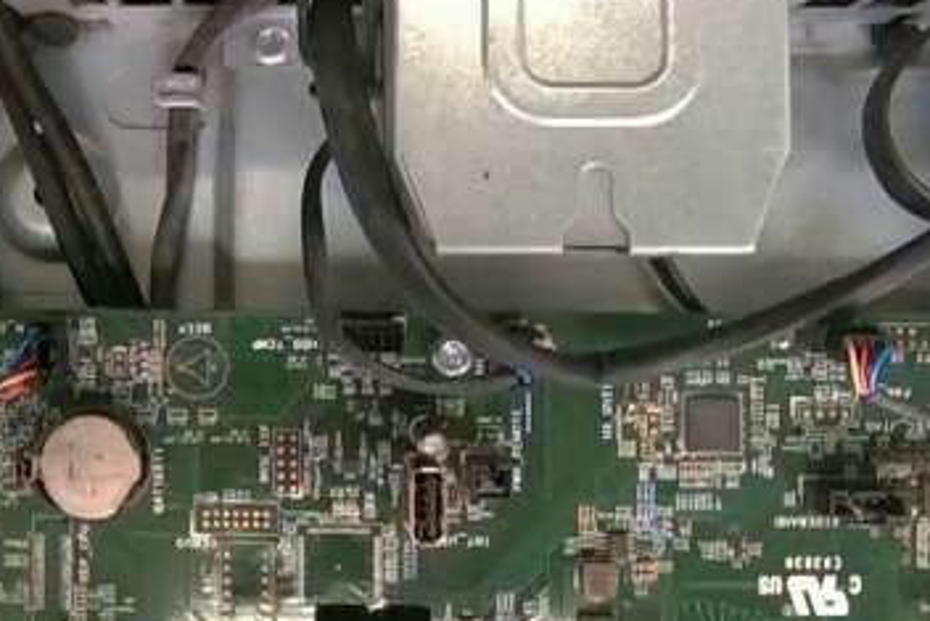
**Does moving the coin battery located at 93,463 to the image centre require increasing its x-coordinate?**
Yes

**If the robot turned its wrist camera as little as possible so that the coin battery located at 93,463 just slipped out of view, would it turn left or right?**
Right

